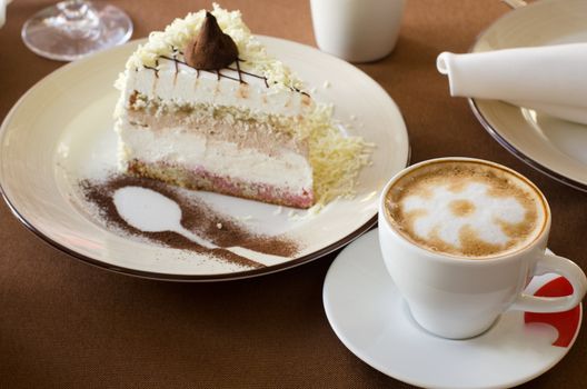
> How far away from the viewer does the cake slice sit in millimeters? Just the number.
730
> Roughly how far is the white ceramic cup seen at (473, 280) from point (146, 156) in the actual scene in millimeters? Just the number.
279
> Between the white ceramic cup seen at (473, 280) and point (302, 187), what's closest to the camera?
white ceramic cup seen at (473, 280)
> How far apart, point to point, are the cappuccino cup seen at (469, 245) and the cake slice seen at (215, 113) in millimeters? Just the number.
234
> what's the real distance point (75, 311) to point (302, 187)
Give it in millimeters. Just the number.
173
